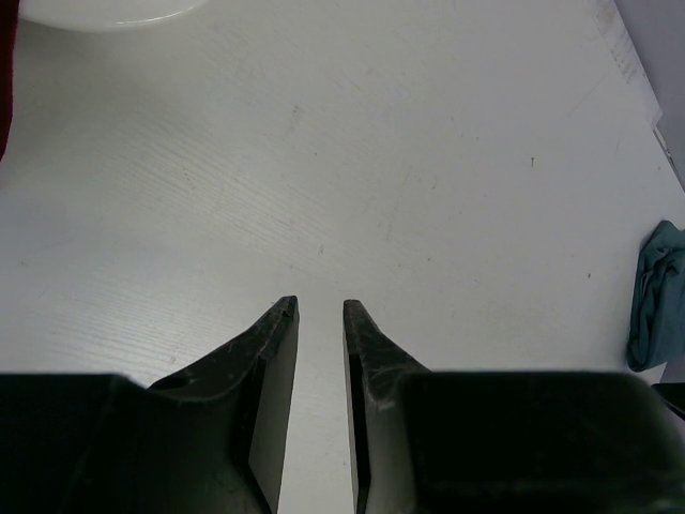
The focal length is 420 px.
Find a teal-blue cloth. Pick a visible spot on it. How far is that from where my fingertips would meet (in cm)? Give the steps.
Where the fingertips would meet: at (319, 308), depth ≈ 14.9 cm
Teal-blue cloth: at (657, 316), depth ≈ 60.6 cm
Ahead = object depth - fingertip depth = 60.6 - 14.9 = 45.7 cm
Right of the fingertips ≈ 47.7 cm
Down from the fingertips ≈ 6.4 cm
Straight-line distance = √(ahead² + right² + down²) = √(45.7² + 47.7² + 6.4²) = 66.4 cm
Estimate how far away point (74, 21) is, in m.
0.14
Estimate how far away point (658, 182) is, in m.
0.59
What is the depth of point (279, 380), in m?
0.12
